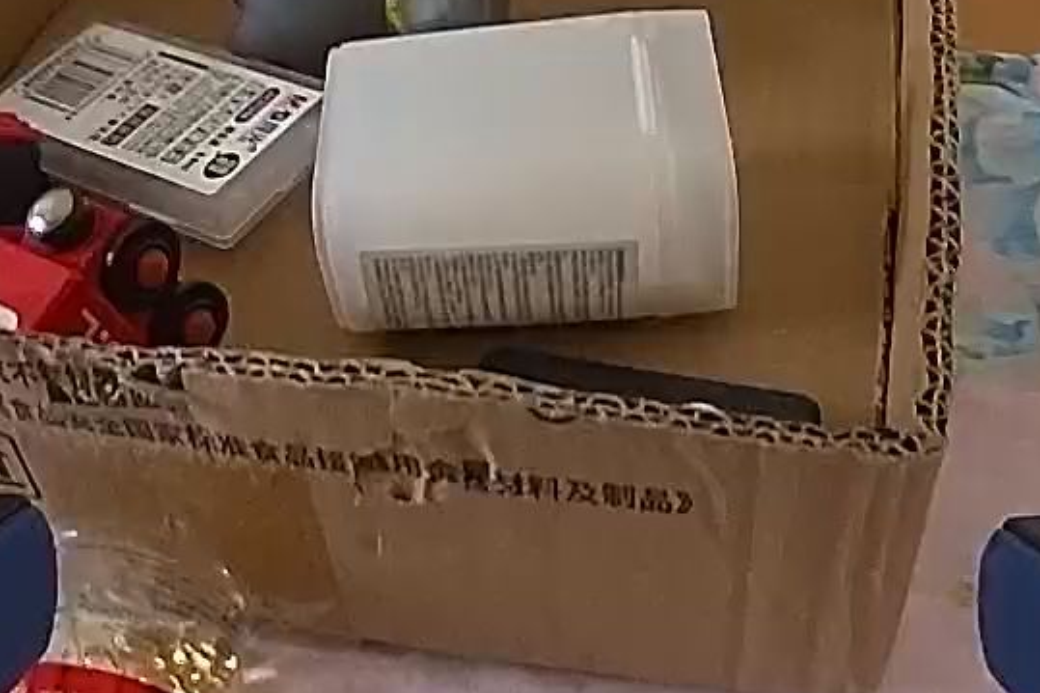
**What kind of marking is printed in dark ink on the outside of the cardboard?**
It has a line of Chinese characters printed on it.

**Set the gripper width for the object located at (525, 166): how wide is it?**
about 8.3 centimetres

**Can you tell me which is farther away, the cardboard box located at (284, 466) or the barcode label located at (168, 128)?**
the barcode label

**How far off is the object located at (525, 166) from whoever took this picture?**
about 27.9 centimetres

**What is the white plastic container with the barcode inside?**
An open cardboard box

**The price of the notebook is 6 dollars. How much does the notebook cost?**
The notebook costs 6 dollars.

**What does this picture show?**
An open cardboard box holds a white plastic container, a red toy with black wheels, a clear labelled case and some dark objects, with gripper tips at the lower edges.

